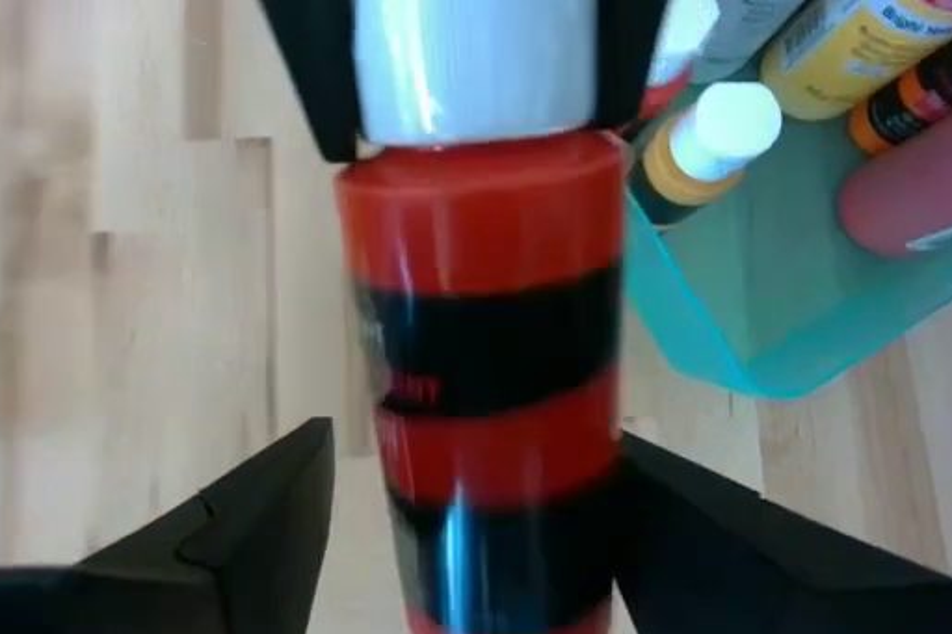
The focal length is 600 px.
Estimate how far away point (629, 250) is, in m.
0.248
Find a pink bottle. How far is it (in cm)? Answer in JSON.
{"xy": [917, 196], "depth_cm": 24.4}
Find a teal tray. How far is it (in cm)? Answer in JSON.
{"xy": [768, 303], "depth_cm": 28.1}
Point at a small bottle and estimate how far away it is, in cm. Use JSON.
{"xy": [724, 131], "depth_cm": 18.8}
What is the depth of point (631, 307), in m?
0.282
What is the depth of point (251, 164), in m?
0.291
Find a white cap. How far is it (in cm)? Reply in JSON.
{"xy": [476, 73], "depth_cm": 5.5}
